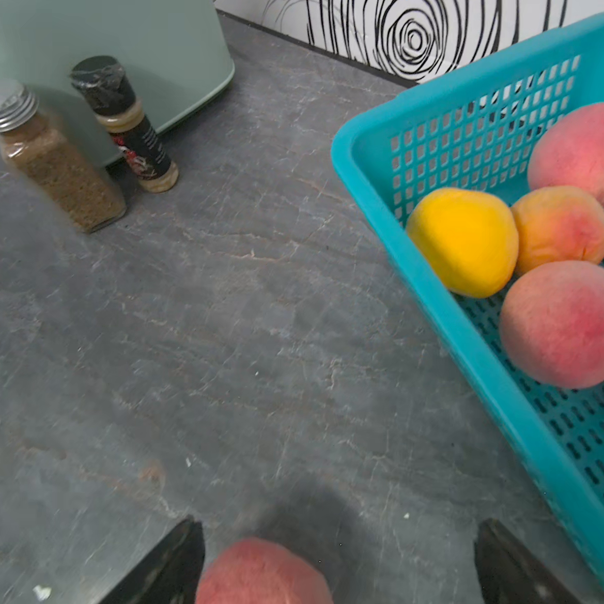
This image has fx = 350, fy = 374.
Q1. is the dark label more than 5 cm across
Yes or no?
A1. No

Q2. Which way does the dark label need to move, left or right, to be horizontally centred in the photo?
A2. right

